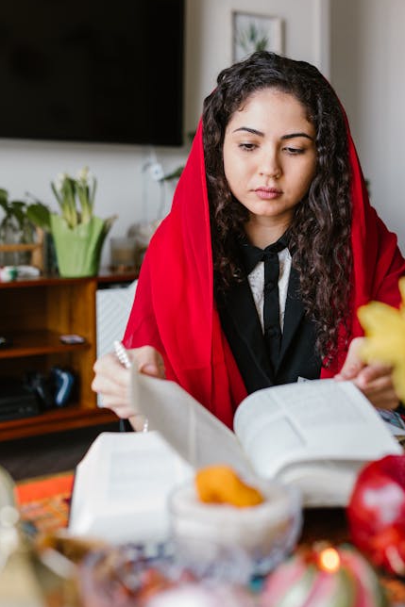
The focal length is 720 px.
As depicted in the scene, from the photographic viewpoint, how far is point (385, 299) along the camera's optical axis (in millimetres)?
1346

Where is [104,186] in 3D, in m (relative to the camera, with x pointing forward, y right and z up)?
(3.24, -0.44, 0.53)

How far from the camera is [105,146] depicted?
322 cm

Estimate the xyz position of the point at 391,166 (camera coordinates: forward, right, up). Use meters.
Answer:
(4.14, 1.09, 0.79)

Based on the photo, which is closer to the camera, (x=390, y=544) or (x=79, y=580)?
(x=79, y=580)

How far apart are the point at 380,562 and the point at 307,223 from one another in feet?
2.82

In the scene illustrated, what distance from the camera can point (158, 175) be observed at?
3.30 m

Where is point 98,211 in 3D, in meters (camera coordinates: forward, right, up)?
(3.23, -0.47, 0.41)

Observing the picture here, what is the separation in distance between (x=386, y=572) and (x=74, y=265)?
7.61ft

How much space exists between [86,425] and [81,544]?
7.65 feet

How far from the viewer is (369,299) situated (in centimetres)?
135

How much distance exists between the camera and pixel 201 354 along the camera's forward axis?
1.27m

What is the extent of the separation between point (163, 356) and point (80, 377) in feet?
5.64

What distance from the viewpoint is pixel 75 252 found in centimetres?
278

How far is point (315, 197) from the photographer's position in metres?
1.35

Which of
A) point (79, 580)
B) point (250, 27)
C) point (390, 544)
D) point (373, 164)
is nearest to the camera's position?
point (79, 580)

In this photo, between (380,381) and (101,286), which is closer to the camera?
(380,381)

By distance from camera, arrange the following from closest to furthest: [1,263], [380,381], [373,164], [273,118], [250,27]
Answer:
1. [380,381]
2. [273,118]
3. [1,263]
4. [250,27]
5. [373,164]

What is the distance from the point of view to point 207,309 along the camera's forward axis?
128 cm

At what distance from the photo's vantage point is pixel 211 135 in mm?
1354

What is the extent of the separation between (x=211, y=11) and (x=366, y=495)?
3.24m

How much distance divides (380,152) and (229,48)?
1.21m

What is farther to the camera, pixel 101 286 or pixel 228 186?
pixel 101 286
